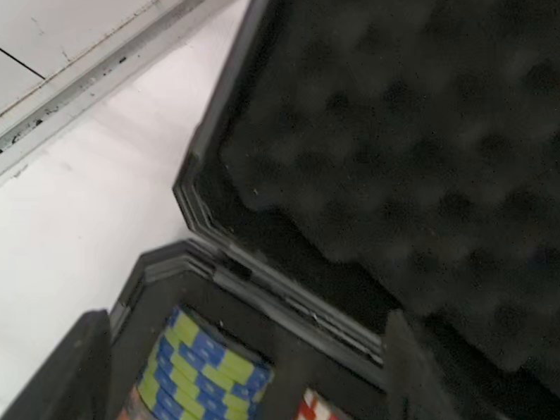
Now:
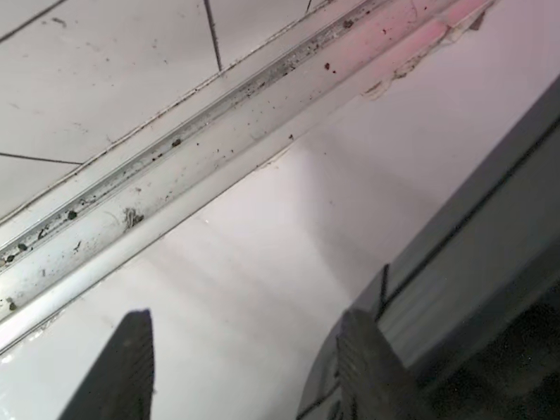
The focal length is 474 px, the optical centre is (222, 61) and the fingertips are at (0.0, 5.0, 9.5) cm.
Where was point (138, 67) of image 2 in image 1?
out of view
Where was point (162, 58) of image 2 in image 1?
out of view
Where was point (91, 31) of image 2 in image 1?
out of view
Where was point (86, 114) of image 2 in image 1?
[41, 11]
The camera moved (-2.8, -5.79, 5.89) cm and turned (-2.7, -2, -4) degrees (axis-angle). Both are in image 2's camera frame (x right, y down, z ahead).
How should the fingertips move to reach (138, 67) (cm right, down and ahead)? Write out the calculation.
Match in image 1: out of view, so can't triangulate
Depth ≈ 16.4 cm
Right of the camera = (x - centre x) × depth / focal length = (138 - 222) × 16.4 / 474 = -2.9 cm
Down from the camera = (y - centre y) × depth / focal length = (67 - 61) × 16.4 / 474 = 0.2 cm
Offset = (right, down, depth) - fingertips = (-2.9, 0.2, 16.4) - (0.0, 5.0, 9.5) = (-2.9, -4.8, 6.9) cm
Would closing now pinch that exact spot? no
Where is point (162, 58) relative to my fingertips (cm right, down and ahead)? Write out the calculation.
Match in image 1: out of view, so can't triangulate
Depth ≈ 17.1 cm
Right of the camera = (x - centre x) × depth / focal length = (162 - 222) × 17.1 / 474 = -2.2 cm
Down from the camera = (y - centre y) × depth / focal length = (58 - 61) × 17.1 / 474 = -0.1 cm
Offset = (right, down, depth) - fingertips = (-2.2, -0.1, 17.1) - (0.0, 5.0, 9.5) = (-2.2, -5.1, 7.6) cm
Would closing now pinch that exact spot? no
